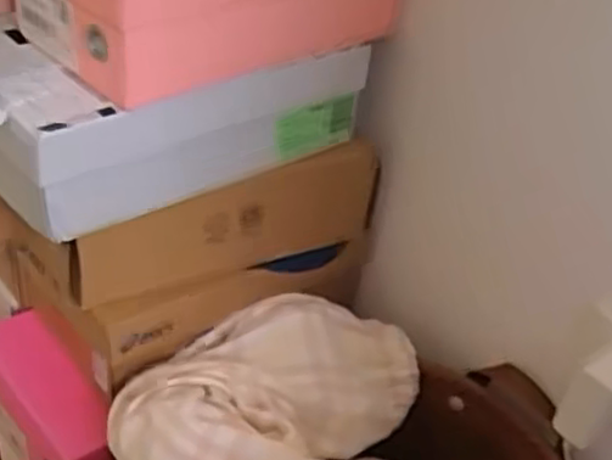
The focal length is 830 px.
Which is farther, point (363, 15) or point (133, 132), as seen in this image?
point (363, 15)

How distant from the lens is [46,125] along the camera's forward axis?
0.560m

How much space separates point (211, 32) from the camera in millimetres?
607

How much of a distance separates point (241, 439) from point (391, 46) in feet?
1.206

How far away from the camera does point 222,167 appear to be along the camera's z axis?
27.40 inches

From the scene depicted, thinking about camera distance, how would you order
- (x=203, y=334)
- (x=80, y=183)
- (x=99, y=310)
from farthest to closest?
(x=203, y=334) → (x=99, y=310) → (x=80, y=183)

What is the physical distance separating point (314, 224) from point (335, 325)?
0.319ft

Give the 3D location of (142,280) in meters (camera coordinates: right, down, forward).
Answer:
(-0.141, 0.044, 0.712)

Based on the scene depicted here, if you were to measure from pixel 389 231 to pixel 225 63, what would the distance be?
0.259 metres

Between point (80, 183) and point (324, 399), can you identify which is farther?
point (324, 399)

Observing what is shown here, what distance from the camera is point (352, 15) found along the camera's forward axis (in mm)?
707

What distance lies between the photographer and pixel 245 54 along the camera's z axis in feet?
2.132

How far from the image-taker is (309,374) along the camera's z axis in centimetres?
71.5

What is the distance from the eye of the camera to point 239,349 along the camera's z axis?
0.726 m

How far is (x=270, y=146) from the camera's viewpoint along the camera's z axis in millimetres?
729

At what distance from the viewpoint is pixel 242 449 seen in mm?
611

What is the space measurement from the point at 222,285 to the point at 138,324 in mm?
90

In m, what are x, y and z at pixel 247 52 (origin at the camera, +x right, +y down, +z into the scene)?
(-0.046, -0.138, 0.650)

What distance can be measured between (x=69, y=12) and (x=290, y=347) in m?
0.332

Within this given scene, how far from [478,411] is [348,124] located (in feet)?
0.967

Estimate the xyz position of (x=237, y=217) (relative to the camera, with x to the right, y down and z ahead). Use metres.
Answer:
(-0.061, -0.011, 0.741)

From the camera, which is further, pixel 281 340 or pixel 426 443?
pixel 426 443

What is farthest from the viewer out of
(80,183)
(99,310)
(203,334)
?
(203,334)
